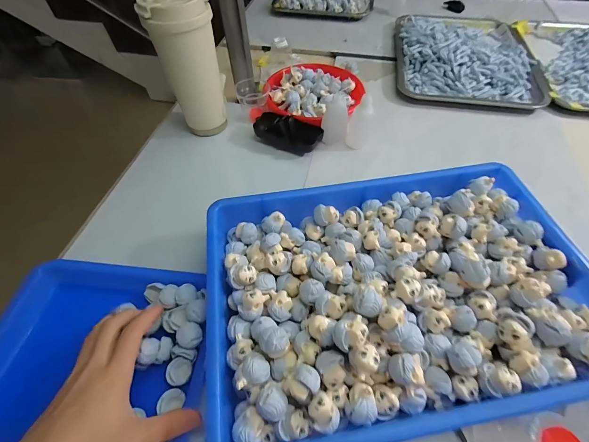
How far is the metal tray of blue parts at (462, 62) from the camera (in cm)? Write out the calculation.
Edge pixels: (394, 54), (541, 67)
Actual size ≈ 30.5 cm
Size in the image = sqrt((541 - 394)^2 + (67 - 54)^2) = 148 px
Focal length ≈ 290 px
Depth = focal length * actual size / size in the image = 290 * 30.5 / 148 = 59.8 cm
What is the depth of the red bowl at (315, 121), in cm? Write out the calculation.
Edge pixels: (269, 96), (363, 95)
Actual size ≈ 17.3 cm
Size in the image = sqrt((363 - 269)^2 + (96 - 95)^2) = 94 px
Depth = focal length * actual size / size in the image = 290 * 17.3 / 94 = 53.4 cm
